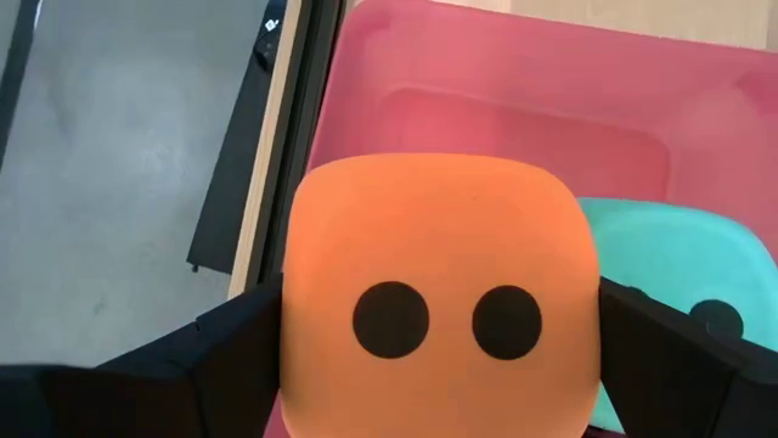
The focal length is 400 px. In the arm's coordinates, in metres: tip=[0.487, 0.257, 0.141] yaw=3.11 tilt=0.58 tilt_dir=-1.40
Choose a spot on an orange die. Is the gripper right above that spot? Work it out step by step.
Orange die: pixel (439, 303)
Where the gripper would land: (428, 291)
Offset right in the image ≈ 0.003 m
Offset up in the image ≈ -0.003 m
Image right, in the arm's axes = (cos(yaw), sin(yaw)) = (cos(3.11), sin(3.11)) = (-1.000, 0.032)
Image up, in the arm's axes = (-sin(yaw), cos(yaw)) = (-0.032, -1.000)
Move = offset right × image right + offset up × image up = 0.003 × (-1.000, 0.032) + (-0.003) × (-0.032, -1.000) = (-0.003, 0.003) m
Target = tip + move = (0.487, 0.257) + (-0.003, 0.003) = (0.484, 0.260) m
Length of the move = √((-0.003)² + 0.003²) = 0.004 m
Lined up (within 0.02 m)? 0.004 < 0.02, so yes
